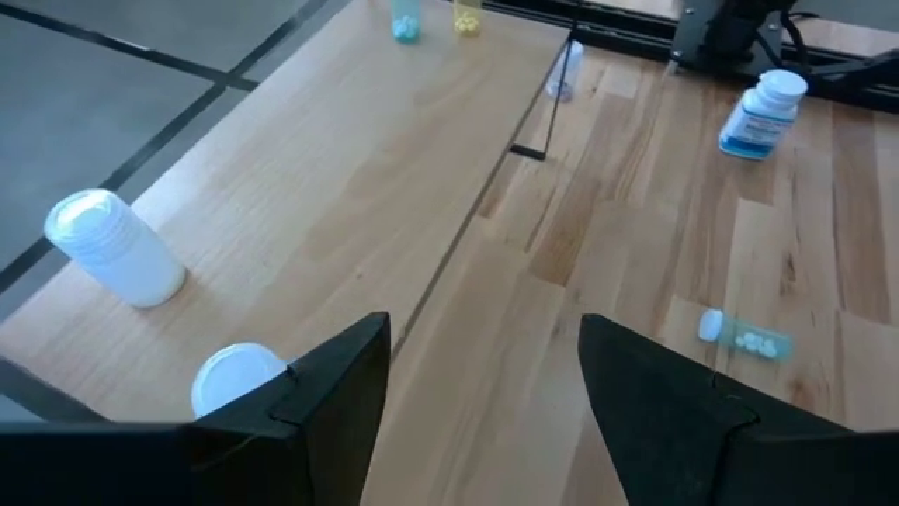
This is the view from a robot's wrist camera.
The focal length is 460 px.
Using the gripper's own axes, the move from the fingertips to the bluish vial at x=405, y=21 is 0.050 meters left, 0.109 meters up and 0.313 meters forward.
